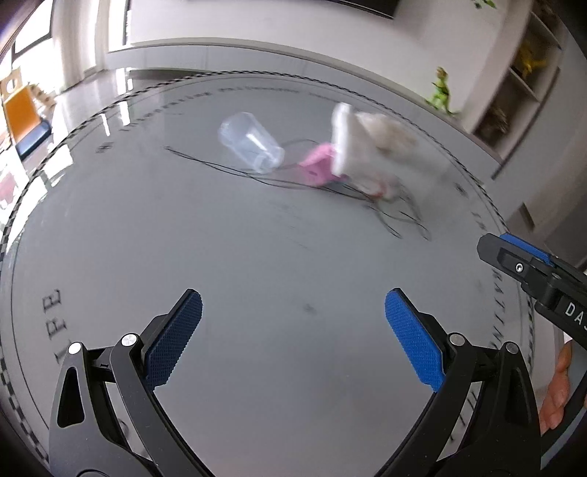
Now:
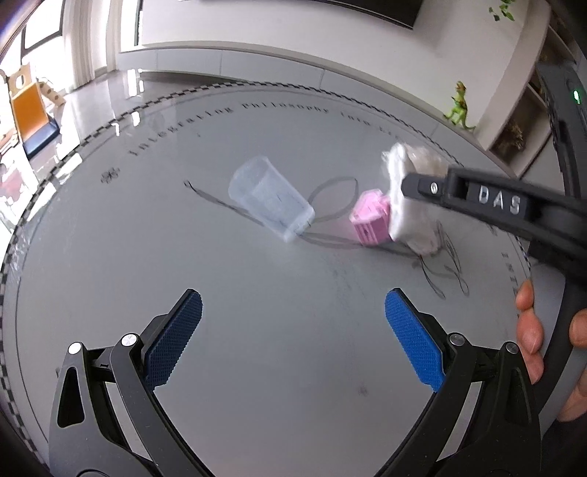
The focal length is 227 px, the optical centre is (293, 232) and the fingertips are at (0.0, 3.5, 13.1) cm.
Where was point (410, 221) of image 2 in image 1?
[350, 158]
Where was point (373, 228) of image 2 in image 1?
[320, 169]
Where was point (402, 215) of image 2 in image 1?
[344, 155]
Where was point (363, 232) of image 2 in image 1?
[311, 173]
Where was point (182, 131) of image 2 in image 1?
[166, 111]
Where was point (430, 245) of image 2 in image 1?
[379, 187]
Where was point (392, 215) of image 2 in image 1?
[334, 156]
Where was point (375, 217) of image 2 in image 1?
[320, 159]
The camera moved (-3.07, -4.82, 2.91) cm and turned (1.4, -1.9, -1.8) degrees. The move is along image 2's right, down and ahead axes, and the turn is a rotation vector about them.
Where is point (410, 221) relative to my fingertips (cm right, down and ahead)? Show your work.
Match in image 1: (350, 158)
Lens distortion: large, but it mostly cancels out here
Without the rotation = (350, 158) rotated by (-1.4, 1.9, 1.8) degrees = (360, 165)
Shift in y = 165 − 221 = -56 px
Pixels from centre = 165 − 232 = -67 px
Depth = (focal length × move down − pixels from centre × move ahead) / shift = (227 × (-4.82) − (-67) × 2.91) / (-56) = (-1094.14 − (-194.97)) / (-56) = -899.17 / (-56) = 16.1 cm
Right of the camera ≈ 9.2 cm
Down from the camera ≈ -0.9 cm
Offset = (right, down, depth) − fingertips = (9.2, -0.9, 16.1) − (0.0, 3.5, 13.1) = (9.2, -4.4, 3.0) cm
Would closing now pinch that exact spot? no
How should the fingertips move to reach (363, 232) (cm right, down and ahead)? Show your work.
Match in image 1: (311, 173)
Lens distortion: small
Without the rotation = (311, 173) rotated by (-1.4, 1.9, 1.8) degrees = (320, 179)
Shift in y = 179 − 232 = -53 px
Pixels from centre = 179 − 232 = -53 px
Depth = (focal length × move down − pixels from centre × move ahead) / shift = (227 × (-4.82) − (-53) × 2.91) / (-53) = (-1094.14 − (-154.23)) / (-53) = -939.91 / (-53) = 17.7 cm
Right of the camera ≈ 5.7 cm
Down from the camera ≈ 0.0 cm
Offset = (right, down, depth) − fingertips = (5.7, 0.0, 17.7) − (0.0, 3.5, 13.1) = (5.7, -3.5, 4.6) cm
Would closing now pinch that exact spot? no
